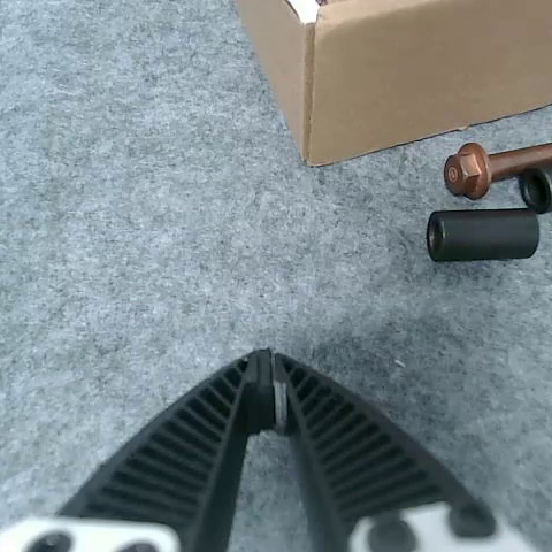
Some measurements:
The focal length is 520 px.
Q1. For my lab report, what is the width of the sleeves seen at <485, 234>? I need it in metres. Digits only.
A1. 0.017

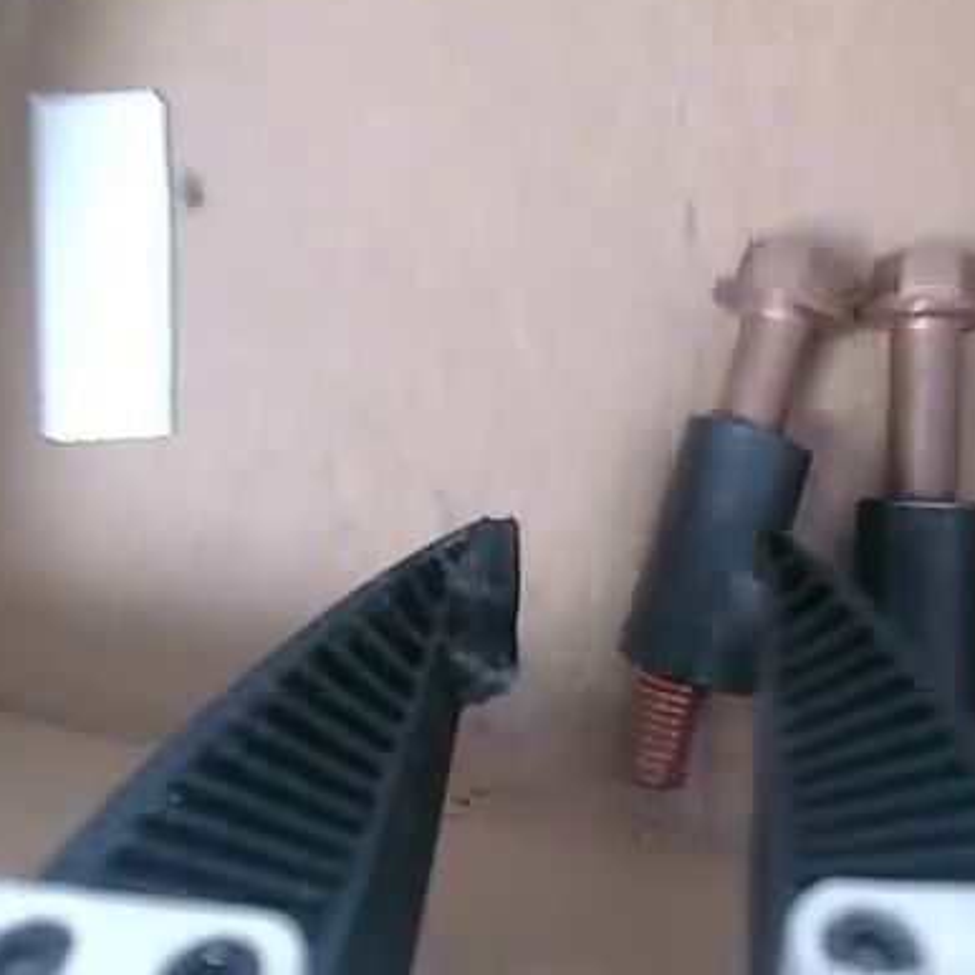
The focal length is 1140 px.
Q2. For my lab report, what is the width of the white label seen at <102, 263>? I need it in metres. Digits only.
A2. 0.019

